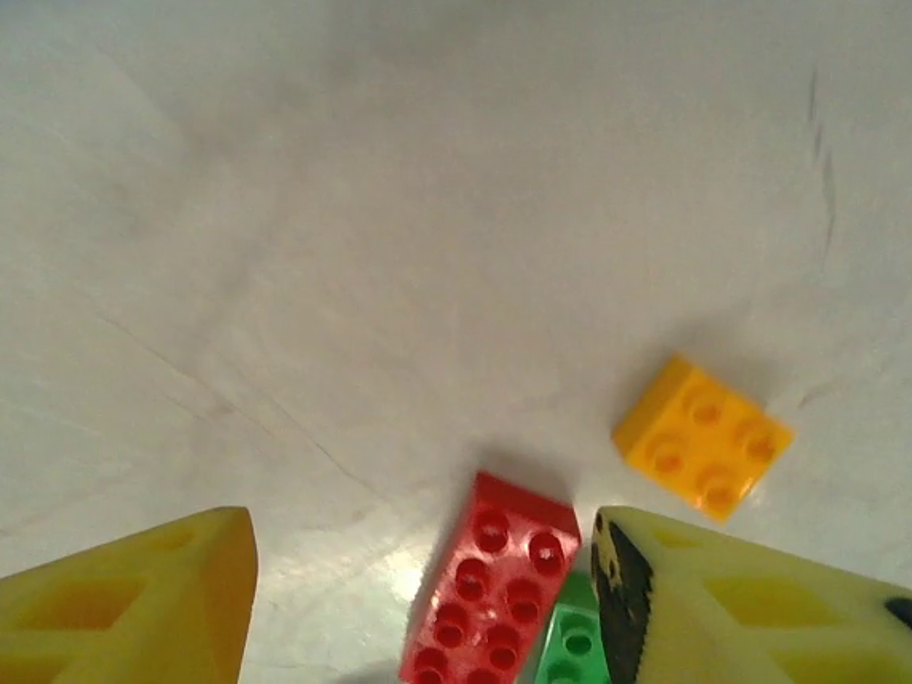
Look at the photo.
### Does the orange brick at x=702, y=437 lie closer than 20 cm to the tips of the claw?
Yes.

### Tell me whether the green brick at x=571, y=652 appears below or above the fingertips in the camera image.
Below.

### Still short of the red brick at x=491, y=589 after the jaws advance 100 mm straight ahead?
No.

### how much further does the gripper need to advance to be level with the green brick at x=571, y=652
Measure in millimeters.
46 mm.

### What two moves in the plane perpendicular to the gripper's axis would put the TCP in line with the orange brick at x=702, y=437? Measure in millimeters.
Right by 74 mm, then down by 31 mm.

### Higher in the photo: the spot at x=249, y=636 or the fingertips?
The fingertips.

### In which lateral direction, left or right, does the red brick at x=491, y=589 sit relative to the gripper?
Right.

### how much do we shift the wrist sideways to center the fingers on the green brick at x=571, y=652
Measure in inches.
Right by 1.7 in.

